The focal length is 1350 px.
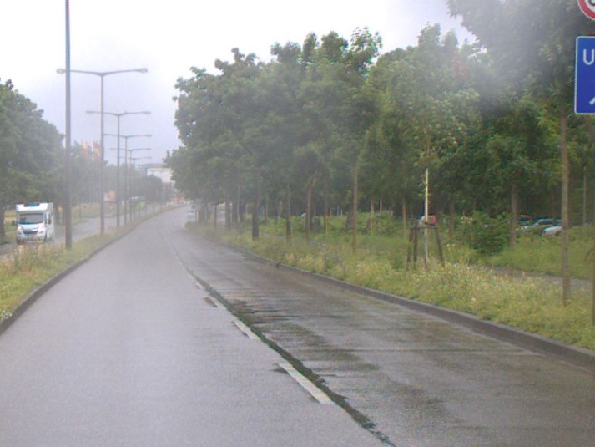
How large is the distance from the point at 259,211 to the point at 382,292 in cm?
4313

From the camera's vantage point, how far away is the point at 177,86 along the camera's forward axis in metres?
70.0

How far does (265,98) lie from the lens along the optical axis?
5166 cm

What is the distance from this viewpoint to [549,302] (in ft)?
66.1

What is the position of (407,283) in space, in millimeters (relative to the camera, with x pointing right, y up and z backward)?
(2095, -1112, -26486)

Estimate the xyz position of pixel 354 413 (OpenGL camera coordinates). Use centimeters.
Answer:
(44, -143, -1087)

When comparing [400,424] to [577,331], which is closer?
[400,424]

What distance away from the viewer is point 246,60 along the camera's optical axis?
6999 cm

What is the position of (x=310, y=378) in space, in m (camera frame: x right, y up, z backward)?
(0.11, -1.40, -12.90)

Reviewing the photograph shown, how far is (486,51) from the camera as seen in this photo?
17.0 meters

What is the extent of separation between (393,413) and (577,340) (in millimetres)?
5829

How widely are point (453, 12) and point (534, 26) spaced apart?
376 cm

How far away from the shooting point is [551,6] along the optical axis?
65.9 feet

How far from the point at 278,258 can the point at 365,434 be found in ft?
124

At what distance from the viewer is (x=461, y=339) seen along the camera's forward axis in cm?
1696

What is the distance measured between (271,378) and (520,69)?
9116mm

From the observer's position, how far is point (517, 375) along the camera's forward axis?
1716cm

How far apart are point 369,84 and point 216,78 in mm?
31965

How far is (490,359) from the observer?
55.9 feet
